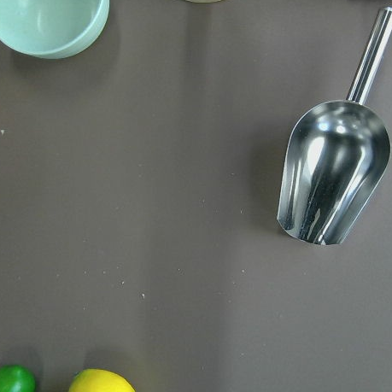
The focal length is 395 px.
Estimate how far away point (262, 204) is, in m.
0.43
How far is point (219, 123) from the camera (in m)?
0.44
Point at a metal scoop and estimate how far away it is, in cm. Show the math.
Pixel: (333, 180)
Opposite edges: (313, 107), (389, 145)
Size in the image = sqrt((389 - 313)^2 + (145 - 107)^2) = 85 px
Physical size ≈ 8.3 cm
Distance from the camera = focal length * physical size / size in the image = 395 * 8.3 / 85 = 38.6 cm
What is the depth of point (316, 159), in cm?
40.6
